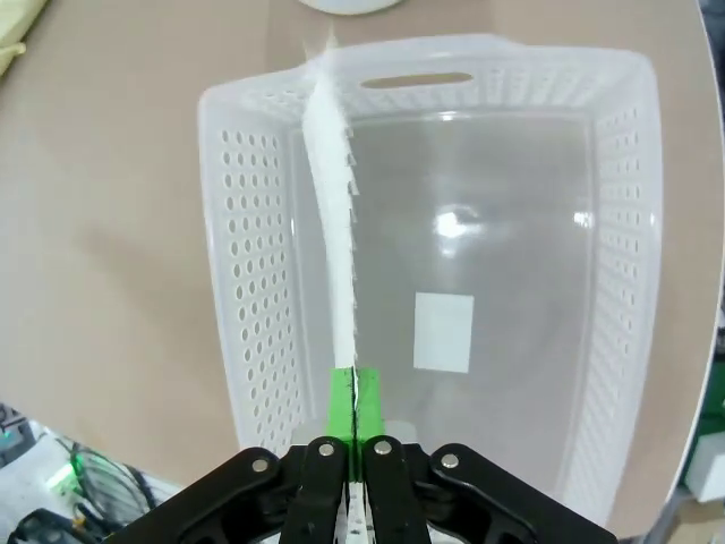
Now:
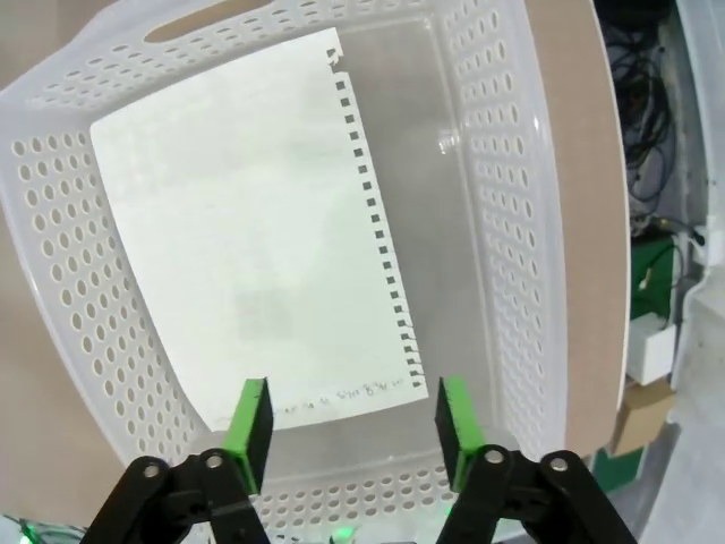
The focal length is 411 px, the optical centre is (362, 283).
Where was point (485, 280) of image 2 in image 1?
[585, 352]
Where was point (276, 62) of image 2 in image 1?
[457, 127]
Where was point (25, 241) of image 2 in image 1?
[216, 215]
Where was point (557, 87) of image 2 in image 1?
[680, 198]
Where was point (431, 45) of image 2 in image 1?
[584, 141]
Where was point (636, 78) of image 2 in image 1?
out of view
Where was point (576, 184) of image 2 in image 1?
[679, 286]
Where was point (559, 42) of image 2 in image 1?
[689, 157]
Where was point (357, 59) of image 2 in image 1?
[523, 140]
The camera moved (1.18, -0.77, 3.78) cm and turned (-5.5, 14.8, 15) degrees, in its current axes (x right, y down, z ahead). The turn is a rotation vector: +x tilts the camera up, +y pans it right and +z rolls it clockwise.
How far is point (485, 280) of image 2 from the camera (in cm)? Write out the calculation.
Same point in image 1: (585, 352)
Lens distortion: too large to triangulate
Depth by eye ≈ 21.7 cm
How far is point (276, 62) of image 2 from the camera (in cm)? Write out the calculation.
Same point in image 1: (457, 127)
Lens distortion: too large to triangulate
Depth by eye ≈ 17.5 cm
